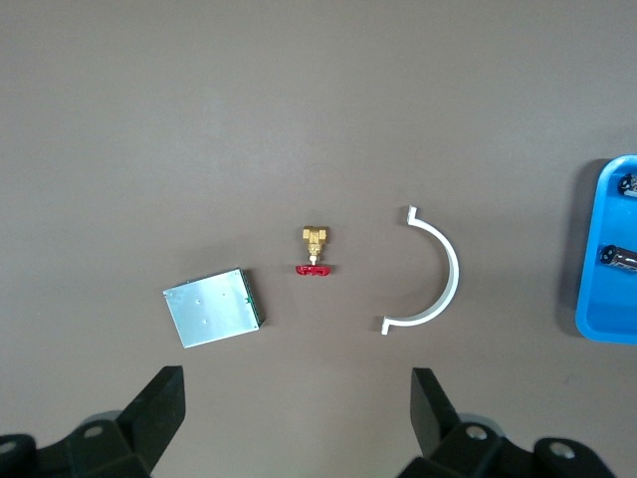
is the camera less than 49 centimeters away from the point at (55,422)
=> No.
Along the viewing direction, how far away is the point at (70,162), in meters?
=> 0.615 meters.
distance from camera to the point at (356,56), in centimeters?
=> 55.0 centimeters.
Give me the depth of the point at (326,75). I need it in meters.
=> 0.558 meters.
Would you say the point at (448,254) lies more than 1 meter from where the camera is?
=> No.
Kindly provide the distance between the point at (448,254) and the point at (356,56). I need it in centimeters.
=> 31.5 centimeters.
